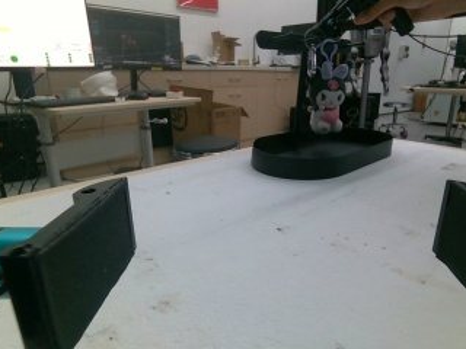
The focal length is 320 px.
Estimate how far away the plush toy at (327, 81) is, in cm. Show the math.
True size ≈ 15.2 cm
Opposite edges: (321, 133), (333, 42)
Size in the image = √((333 − 321)² + (133 − 42)²) = 92 px
Depth = focal length × true size / size in the image = 320 × 15.2 / 92 = 52.9 cm
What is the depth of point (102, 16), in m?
1.664
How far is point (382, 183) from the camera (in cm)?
40.9
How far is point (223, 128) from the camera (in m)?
2.415
